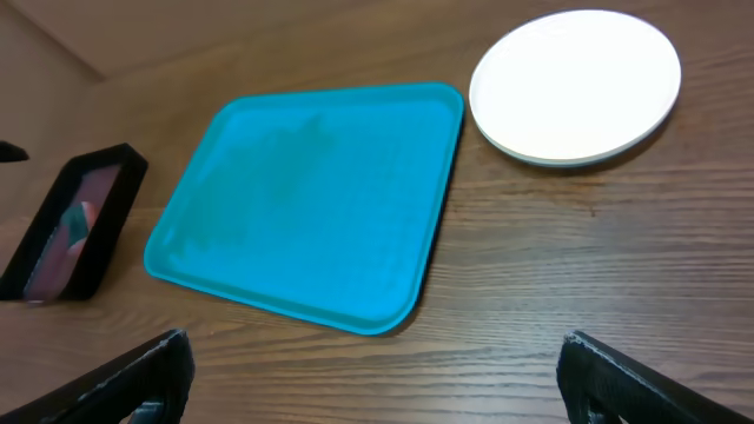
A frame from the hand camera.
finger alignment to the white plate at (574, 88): right: 20.3 cm, up: 2.3 cm
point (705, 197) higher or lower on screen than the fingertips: higher
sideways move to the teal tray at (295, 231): left: 9.6 cm
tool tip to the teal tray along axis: 33.3 cm
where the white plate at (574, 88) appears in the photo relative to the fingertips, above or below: above
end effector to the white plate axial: 33.6 cm
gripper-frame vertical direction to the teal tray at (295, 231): down
